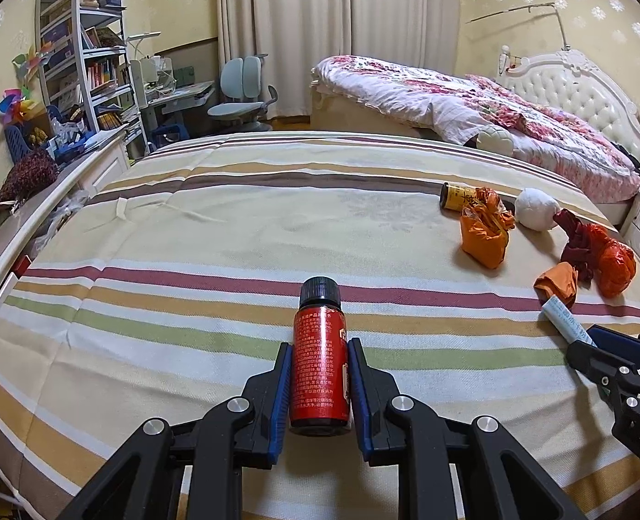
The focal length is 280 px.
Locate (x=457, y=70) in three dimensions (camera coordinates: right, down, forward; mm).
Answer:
(1574, -2233, 2419)

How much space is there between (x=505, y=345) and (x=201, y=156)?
38.7 centimetres

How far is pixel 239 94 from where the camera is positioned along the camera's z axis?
6.606ft

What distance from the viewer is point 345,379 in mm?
96

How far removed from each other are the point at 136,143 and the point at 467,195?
6.233 feet

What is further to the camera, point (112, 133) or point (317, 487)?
point (112, 133)

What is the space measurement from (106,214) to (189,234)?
0.14m

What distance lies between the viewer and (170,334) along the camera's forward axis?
0.452 feet

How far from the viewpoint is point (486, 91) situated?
1702 mm

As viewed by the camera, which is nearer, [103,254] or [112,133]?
[103,254]

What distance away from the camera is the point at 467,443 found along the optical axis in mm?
57

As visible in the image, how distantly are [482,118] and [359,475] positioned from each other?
2.514 feet

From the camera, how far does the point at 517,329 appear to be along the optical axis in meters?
0.14

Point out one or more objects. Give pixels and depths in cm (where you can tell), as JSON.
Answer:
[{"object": "shelf", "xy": [81, 55]}, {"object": "striped sheet", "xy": [178, 248], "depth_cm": 19.4}, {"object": "white curved footboard rail", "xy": [8, 248]}, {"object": "small red bottle", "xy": [319, 363], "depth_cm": 9.7}]

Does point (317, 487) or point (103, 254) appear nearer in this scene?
point (317, 487)

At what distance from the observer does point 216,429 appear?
6.0 centimetres

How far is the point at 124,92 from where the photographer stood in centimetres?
118.2

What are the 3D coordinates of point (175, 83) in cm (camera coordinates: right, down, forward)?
(-131.8, -166.2, 198.1)
